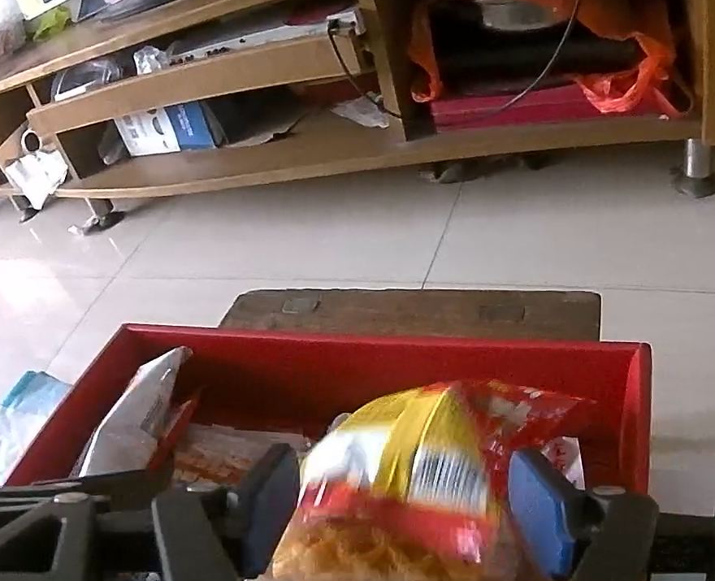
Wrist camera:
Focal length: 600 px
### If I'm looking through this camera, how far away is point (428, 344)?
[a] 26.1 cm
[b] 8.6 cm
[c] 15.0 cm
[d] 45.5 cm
[a] 26.1 cm

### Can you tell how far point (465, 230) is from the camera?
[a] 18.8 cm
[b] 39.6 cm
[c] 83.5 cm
[c] 83.5 cm

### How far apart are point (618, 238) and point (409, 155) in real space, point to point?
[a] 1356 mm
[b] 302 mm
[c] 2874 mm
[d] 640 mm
[b] 302 mm

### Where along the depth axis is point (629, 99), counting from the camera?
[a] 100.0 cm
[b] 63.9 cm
[b] 63.9 cm

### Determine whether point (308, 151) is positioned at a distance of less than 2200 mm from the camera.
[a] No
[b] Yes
[b] Yes

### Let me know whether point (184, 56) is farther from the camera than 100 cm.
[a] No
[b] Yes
[a] No

